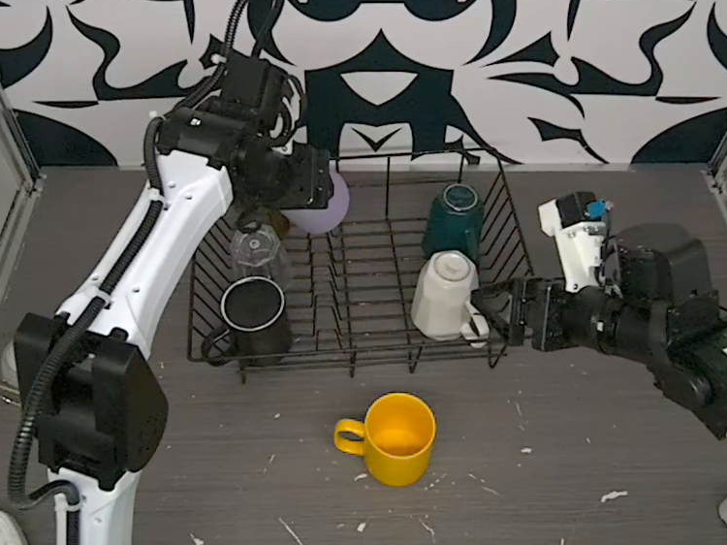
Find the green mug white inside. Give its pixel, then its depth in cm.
(455, 222), 101.4 cm
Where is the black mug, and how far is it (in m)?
(254, 330), 0.898 m
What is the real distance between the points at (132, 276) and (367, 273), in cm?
56.1
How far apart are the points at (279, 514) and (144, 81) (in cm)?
68.3
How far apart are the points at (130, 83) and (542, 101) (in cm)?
65.5
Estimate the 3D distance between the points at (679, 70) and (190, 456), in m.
0.917
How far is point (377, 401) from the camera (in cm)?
86.4
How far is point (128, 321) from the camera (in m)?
0.535
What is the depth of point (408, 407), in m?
0.857
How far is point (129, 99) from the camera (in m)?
1.180
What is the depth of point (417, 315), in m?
0.997
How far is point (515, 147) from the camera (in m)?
1.250
